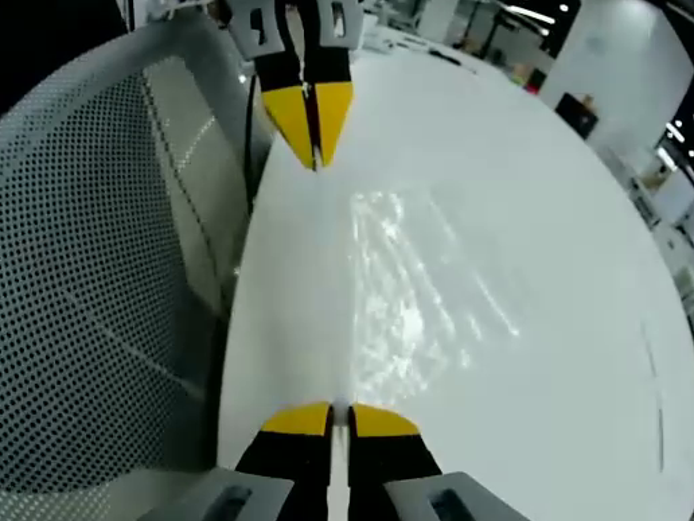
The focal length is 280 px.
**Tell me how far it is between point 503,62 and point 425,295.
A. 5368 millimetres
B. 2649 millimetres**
A

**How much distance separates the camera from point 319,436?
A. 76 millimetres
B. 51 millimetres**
A

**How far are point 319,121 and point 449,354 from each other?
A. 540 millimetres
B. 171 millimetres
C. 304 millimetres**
B

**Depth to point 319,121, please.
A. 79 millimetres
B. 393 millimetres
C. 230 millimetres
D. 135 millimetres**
D

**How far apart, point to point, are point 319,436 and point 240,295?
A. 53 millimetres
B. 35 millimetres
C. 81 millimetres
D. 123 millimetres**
D

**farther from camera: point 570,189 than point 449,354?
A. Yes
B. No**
A

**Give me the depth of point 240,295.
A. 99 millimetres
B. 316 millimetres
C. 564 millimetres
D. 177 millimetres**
D

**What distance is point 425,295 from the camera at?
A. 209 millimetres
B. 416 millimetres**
A

